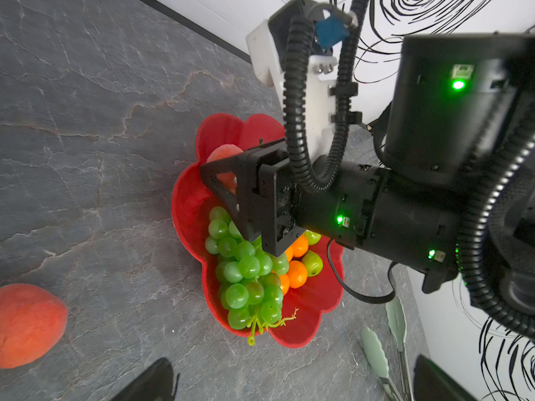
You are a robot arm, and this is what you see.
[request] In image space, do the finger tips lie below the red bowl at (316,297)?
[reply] Yes.
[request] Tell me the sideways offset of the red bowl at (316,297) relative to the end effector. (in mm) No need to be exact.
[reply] 31 millimetres to the right to line up with the red bowl.
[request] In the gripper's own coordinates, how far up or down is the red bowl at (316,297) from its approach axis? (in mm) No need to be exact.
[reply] The up/down offset of the red bowl at (316,297) from the tool axis, in the gripper's own frame, is 142 millimetres down.
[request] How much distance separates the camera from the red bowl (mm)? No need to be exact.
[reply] Roughly 331 millimetres from the viewpoint.
